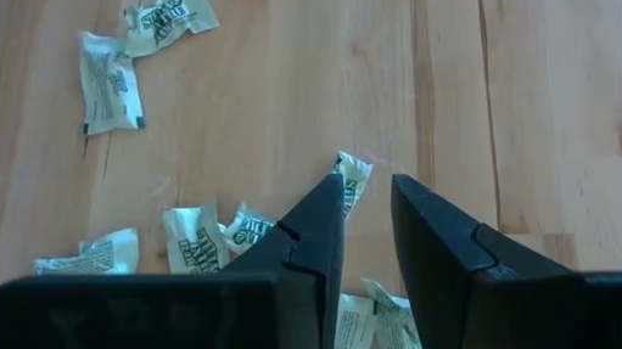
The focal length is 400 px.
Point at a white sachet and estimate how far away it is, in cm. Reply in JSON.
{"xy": [110, 83], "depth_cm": 21.8}
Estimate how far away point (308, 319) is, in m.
0.04
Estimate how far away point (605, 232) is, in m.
0.22
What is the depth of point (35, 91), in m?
0.22
